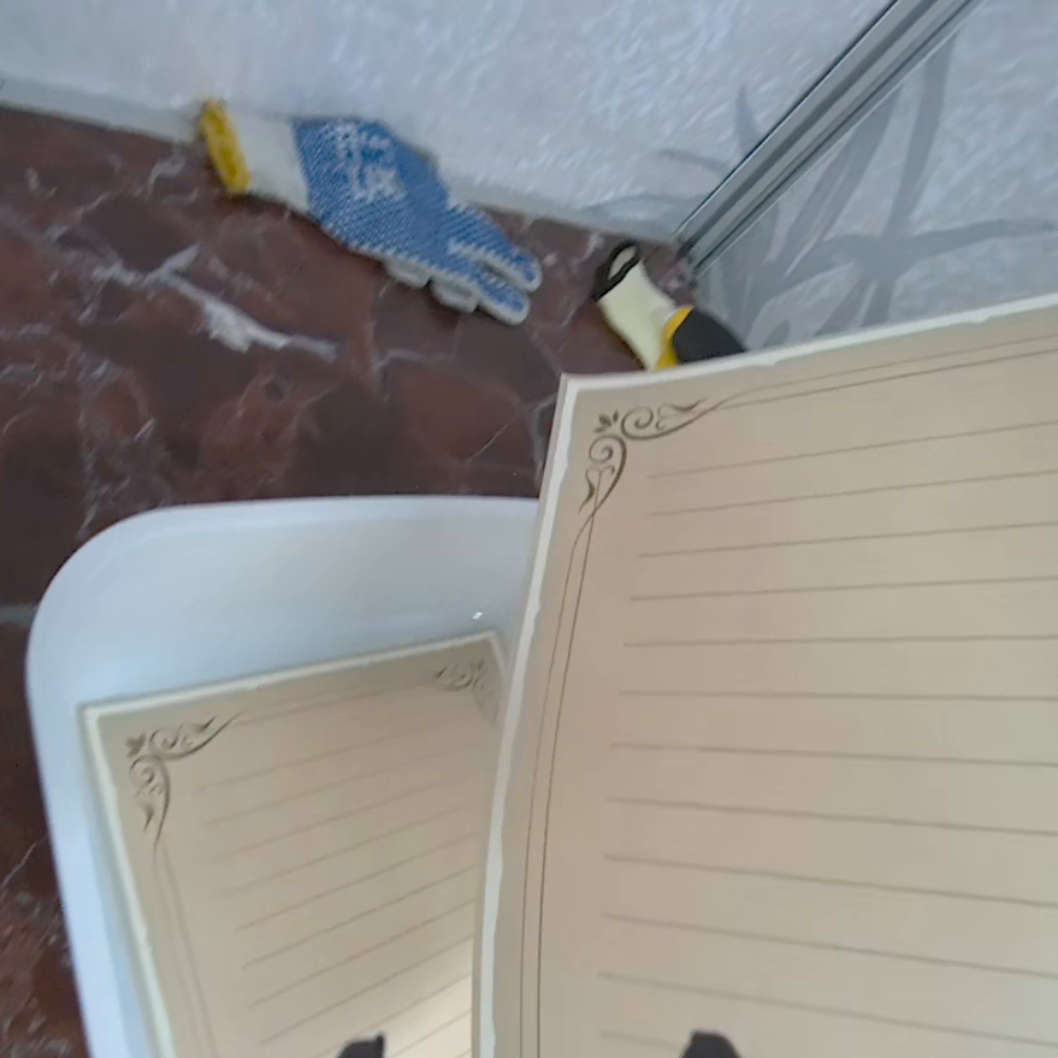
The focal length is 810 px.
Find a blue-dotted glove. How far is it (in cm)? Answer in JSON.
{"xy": [338, 169], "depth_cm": 44.4}
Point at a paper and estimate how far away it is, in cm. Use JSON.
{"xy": [1020, 781], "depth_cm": 16.3}
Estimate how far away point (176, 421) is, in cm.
34.4
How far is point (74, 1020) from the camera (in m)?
0.248
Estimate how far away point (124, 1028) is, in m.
0.194
